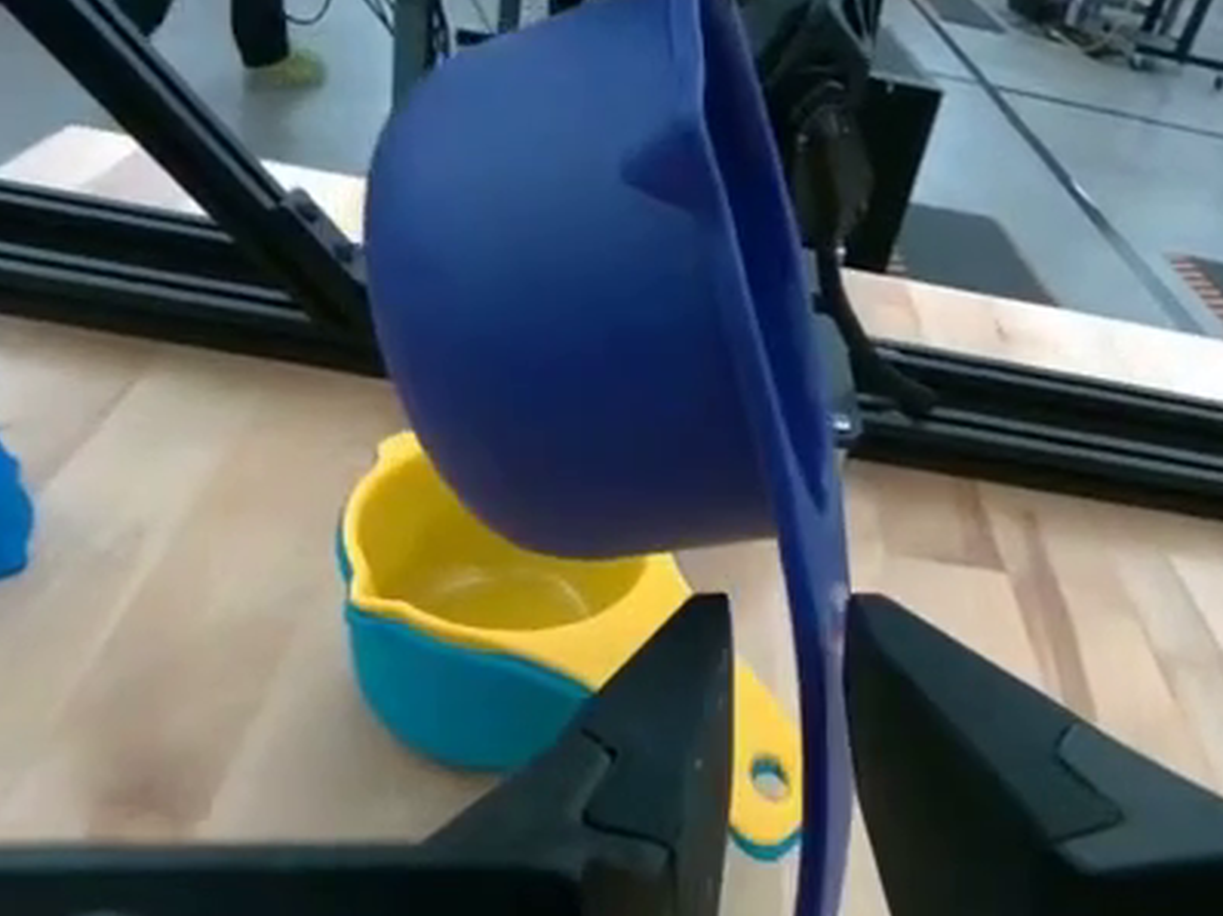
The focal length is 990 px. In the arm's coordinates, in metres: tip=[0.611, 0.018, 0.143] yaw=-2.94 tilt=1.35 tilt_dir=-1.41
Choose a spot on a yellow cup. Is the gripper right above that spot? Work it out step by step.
Yellow cup: pixel (490, 591)
Where the gripper would land: below the picture
Offset right in the picture ≈ -0.052 m
Offset up in the picture ≈ 0.144 m
Picture right, in the arm's axes = (cos(yaw), sin(yaw)) = (cos(-2.94), sin(-2.94)) = (-0.980, -0.200)
Picture up, in the arm's axes = (-sin(yaw), cos(yaw)) = (0.200, -0.980)
Move = offset right × picture right + offset up × picture up = -0.052 × (-0.980, -0.200) + 0.144 × (0.200, -0.980) = (0.080, -0.131) m
Target = tip + move = (0.611, 0.018) + (0.080, -0.131) = (0.691, -0.113) m
Length of the move = √(0.080² + (-0.131)²) = 0.153 m
Lined up (within 0.02 m)? 0.153 ≥ 0.02, so no
